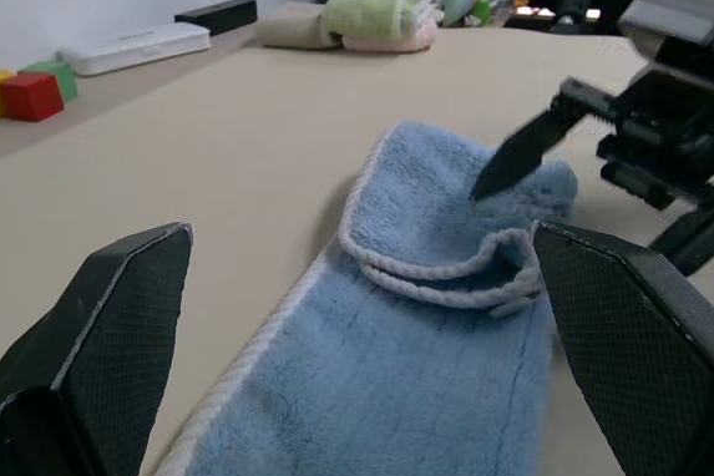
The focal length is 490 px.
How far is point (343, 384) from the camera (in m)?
0.195
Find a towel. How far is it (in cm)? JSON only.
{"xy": [375, 8], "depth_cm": 63.9}
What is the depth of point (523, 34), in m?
0.745
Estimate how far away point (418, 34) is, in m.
0.650
